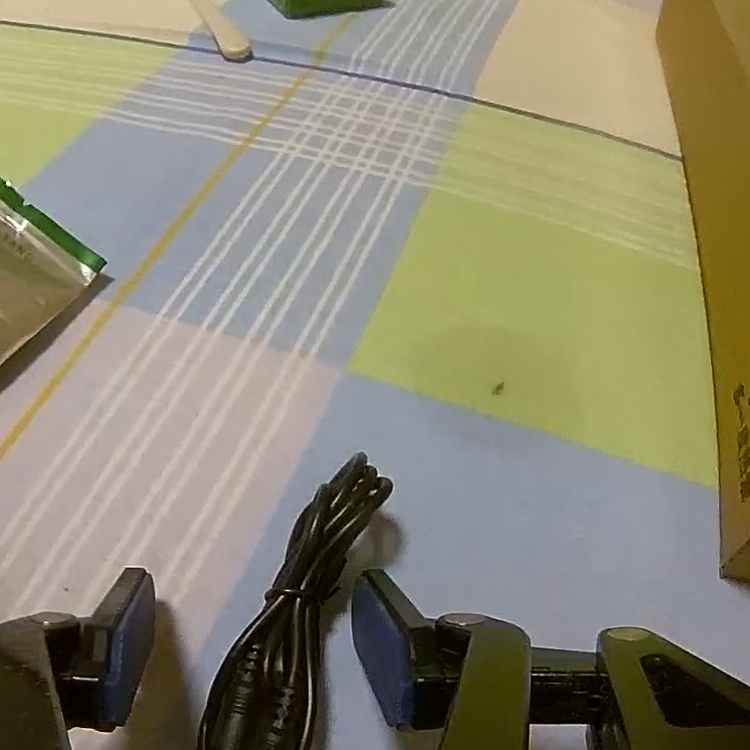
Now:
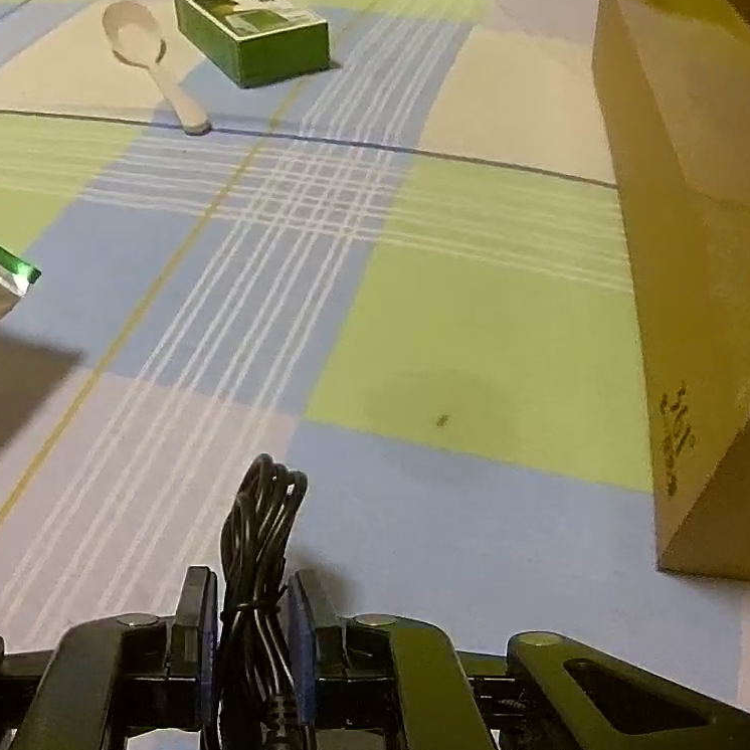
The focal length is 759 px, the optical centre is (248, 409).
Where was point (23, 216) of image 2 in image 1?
[43, 135]
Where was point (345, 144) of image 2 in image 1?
[396, 84]
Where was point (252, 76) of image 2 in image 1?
[300, 6]
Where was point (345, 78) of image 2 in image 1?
[398, 17]
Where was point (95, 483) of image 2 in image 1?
[105, 427]
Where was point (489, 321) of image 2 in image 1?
[548, 284]
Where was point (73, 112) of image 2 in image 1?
[104, 29]
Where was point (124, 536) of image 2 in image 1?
[135, 491]
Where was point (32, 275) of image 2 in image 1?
moved
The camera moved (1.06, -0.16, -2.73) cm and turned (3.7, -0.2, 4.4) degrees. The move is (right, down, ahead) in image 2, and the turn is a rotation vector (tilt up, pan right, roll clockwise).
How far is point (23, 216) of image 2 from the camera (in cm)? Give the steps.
Same point in image 1: (43, 135)
Lens distortion: too large to triangulate
Estimated depth ≈ 33.9 cm
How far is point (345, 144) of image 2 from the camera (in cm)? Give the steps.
Same point in image 1: (396, 84)
Lens distortion: too large to triangulate
Estimated depth ≈ 35.2 cm
